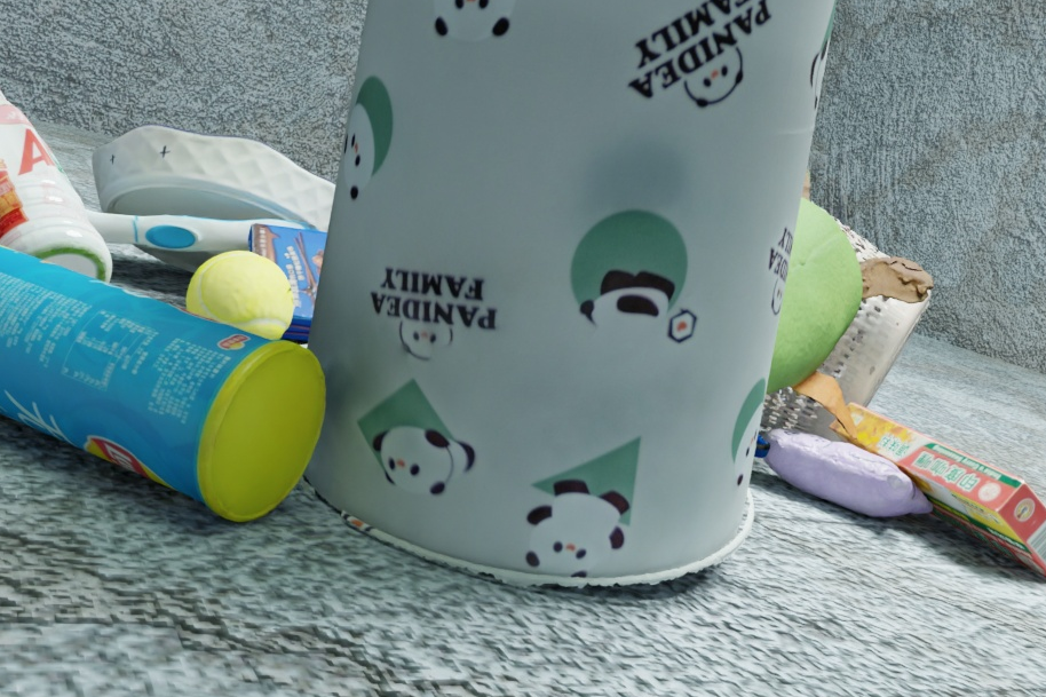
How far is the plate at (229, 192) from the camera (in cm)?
84.0
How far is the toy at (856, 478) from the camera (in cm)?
66.2
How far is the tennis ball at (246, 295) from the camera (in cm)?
65.4
